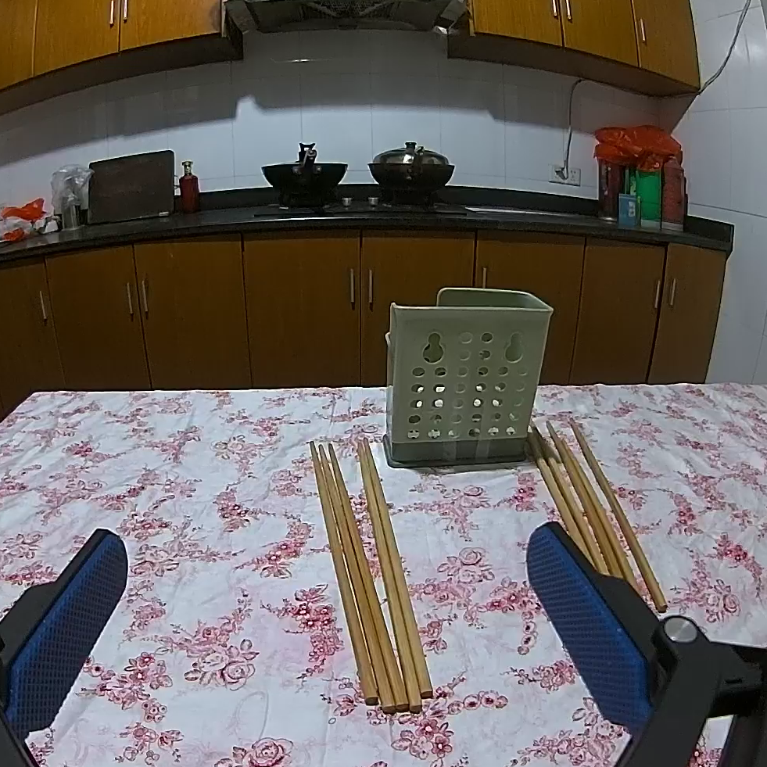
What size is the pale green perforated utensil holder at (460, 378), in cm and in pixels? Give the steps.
Actual size ≈ 15.9 cm
Edges: (465, 465), (471, 288)
Size in the image = √((471 − 465)² + (465 − 288)²) = 177 px
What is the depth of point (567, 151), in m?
1.834
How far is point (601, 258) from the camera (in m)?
1.488
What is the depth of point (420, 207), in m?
1.619
